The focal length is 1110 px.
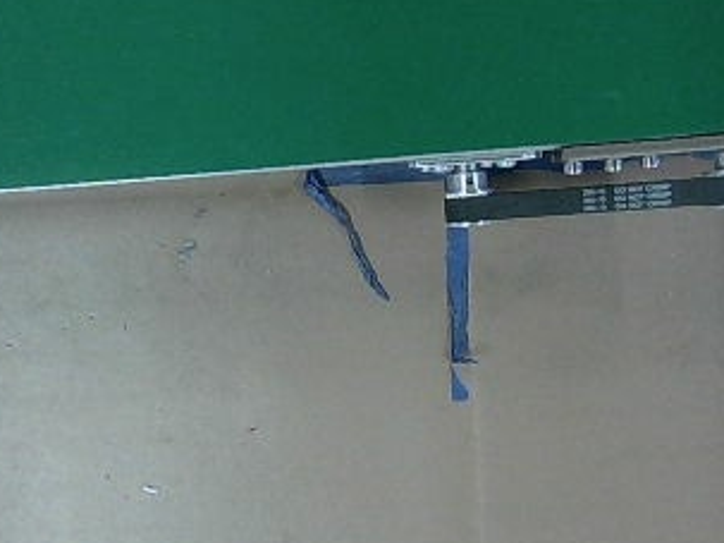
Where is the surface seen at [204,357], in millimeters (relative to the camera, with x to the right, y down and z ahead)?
(-69, 38, 489)

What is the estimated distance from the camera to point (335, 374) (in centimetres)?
48.9

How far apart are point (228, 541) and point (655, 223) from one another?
234mm

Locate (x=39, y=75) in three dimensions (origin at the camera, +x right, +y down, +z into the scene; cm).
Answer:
(-12.0, -7.3, 41.2)

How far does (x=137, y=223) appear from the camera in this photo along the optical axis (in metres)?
0.48

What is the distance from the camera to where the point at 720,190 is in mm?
411

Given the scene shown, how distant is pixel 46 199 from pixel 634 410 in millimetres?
273

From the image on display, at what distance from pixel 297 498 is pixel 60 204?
0.545 ft

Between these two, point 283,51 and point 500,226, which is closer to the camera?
point 283,51

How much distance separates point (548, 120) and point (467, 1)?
0.174 ft

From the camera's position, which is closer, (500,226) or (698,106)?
(698,106)

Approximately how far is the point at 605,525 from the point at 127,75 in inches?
11.03

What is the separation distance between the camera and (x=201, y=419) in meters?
0.49

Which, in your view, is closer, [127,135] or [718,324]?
[127,135]

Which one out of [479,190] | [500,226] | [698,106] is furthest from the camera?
[500,226]

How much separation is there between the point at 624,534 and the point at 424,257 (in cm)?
15.2

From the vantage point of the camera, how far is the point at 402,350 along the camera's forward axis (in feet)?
1.60

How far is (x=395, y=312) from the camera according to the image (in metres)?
0.49

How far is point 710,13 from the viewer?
1.337 ft

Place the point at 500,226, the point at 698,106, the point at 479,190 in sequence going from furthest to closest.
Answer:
the point at 500,226 → the point at 479,190 → the point at 698,106

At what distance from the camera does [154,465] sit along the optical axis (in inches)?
19.37

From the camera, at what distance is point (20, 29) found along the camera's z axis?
1.348ft

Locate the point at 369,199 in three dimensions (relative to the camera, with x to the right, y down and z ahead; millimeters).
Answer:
(3, -31, 484)
